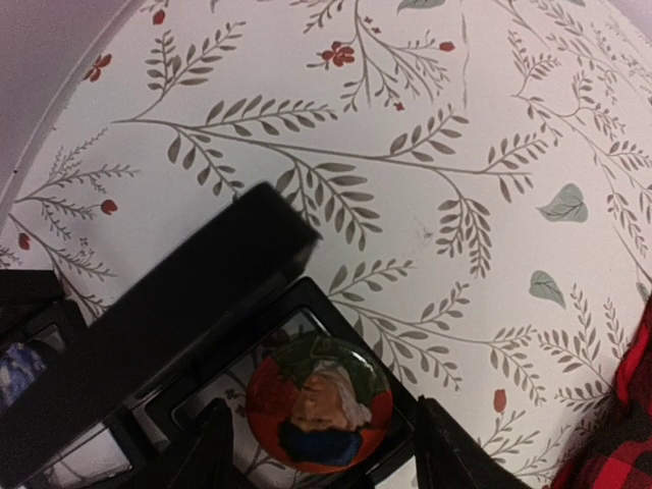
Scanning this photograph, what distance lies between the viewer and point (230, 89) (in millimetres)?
121

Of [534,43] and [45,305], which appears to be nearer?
[45,305]

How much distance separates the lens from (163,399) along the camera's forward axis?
0.094 metres

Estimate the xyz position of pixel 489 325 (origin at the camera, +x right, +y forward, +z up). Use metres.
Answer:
(0.061, 0.115, -0.031)

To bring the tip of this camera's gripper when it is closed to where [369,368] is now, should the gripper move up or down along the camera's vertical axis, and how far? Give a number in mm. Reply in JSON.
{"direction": "up", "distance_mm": 20}

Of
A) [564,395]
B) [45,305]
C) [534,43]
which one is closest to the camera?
[45,305]

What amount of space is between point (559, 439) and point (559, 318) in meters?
0.056

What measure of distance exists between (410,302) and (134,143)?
11.5 cm

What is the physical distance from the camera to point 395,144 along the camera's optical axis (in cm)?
12.2

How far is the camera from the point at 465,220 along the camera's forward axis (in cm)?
12.0

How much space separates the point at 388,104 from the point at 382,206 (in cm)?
4.1

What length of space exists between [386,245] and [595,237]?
104 mm

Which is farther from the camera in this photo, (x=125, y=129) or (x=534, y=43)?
(x=534, y=43)

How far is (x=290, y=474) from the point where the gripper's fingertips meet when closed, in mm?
31

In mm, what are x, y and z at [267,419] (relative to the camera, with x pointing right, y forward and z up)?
(-14, 78, -45)

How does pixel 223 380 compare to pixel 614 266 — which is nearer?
pixel 223 380

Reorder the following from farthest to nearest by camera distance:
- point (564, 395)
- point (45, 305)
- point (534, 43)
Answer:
1. point (534, 43)
2. point (564, 395)
3. point (45, 305)

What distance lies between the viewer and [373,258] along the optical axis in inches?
4.53

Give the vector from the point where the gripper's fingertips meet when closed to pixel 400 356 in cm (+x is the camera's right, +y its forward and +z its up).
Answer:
(2.6, 1.7, 1.3)

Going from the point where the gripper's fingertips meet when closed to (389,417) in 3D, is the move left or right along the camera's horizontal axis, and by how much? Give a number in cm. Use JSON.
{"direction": "right", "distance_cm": 1.7}

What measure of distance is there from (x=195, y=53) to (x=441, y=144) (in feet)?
0.347

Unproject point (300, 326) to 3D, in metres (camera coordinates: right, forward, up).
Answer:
(-0.007, 0.102, -0.026)

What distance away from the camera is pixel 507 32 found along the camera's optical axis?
139 mm

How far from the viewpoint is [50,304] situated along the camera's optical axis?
3.65 inches

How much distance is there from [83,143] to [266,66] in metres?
0.080

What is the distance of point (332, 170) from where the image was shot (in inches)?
4.67

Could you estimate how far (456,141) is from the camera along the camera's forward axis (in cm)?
12.5
